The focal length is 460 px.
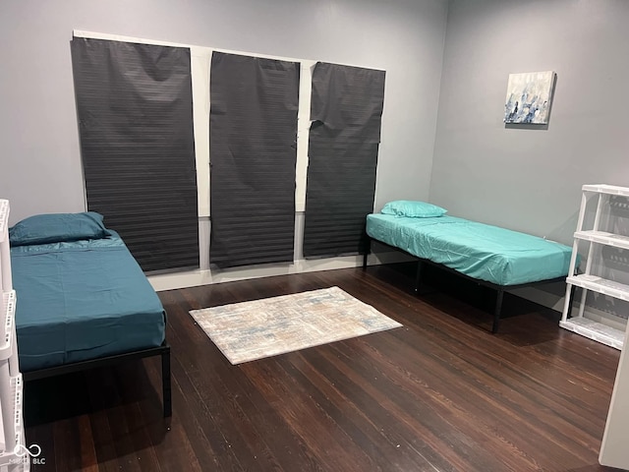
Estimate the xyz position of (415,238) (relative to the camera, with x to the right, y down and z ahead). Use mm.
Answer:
(883, 22, 4070)

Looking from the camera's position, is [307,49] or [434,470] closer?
[434,470]

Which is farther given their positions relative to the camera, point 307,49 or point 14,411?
point 307,49

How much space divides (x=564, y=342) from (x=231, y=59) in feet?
10.9

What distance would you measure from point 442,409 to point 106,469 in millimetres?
1634

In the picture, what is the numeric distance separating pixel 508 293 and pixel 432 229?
0.98 metres

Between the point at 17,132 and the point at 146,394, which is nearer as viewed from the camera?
the point at 146,394

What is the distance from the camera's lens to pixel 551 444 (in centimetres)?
221

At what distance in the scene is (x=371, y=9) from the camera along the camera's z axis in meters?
4.37

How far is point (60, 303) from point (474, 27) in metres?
4.30

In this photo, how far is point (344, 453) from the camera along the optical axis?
2098 millimetres

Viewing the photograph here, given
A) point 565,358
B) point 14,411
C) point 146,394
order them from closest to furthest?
point 14,411 < point 146,394 < point 565,358

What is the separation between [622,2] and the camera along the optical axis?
333cm

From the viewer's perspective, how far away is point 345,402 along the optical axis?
249cm

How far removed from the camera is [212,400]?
2.44 meters

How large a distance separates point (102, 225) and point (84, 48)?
126cm

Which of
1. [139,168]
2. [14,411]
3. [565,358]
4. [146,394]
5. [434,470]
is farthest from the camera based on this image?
[139,168]

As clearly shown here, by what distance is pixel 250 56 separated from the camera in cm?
388

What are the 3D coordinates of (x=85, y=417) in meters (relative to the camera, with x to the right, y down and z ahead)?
(-1.11, 0.88, 2.24)

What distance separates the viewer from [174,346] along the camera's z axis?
3002mm

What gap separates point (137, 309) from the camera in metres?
2.14

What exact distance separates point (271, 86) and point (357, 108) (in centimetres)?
92

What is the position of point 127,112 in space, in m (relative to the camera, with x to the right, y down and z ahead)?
(-1.42, -0.93, 3.52)
